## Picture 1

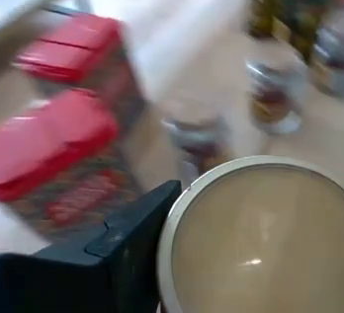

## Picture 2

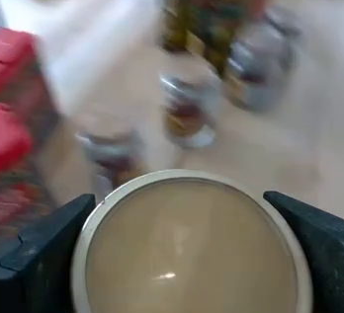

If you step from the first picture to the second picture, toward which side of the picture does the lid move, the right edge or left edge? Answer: left edge
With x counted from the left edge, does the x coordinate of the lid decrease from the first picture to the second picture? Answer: yes
